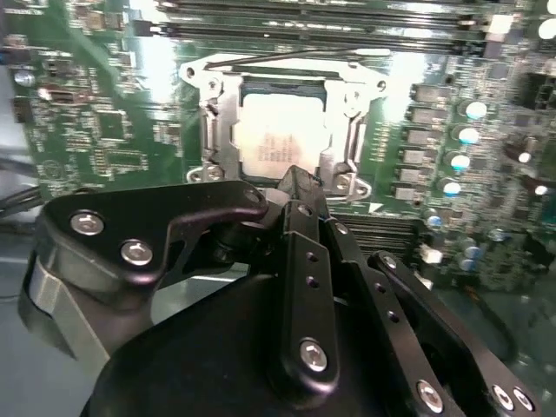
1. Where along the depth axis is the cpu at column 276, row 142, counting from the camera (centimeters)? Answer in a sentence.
Looking through the camera, the cpu at column 276, row 142 is about 17.8cm away.
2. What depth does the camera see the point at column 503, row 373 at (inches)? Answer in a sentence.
The z-distance from the camera to the point at column 503, row 373 is 3.3in.
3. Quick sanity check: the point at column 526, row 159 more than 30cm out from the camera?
no
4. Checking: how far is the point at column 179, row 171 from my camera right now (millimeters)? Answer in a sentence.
The range from the camera to the point at column 179, row 171 is 197mm.
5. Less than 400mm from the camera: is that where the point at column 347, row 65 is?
yes
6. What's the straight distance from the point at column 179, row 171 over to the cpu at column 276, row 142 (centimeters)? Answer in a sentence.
A string stretched from the point at column 179, row 171 to the cpu at column 276, row 142 would measure 6.1cm.
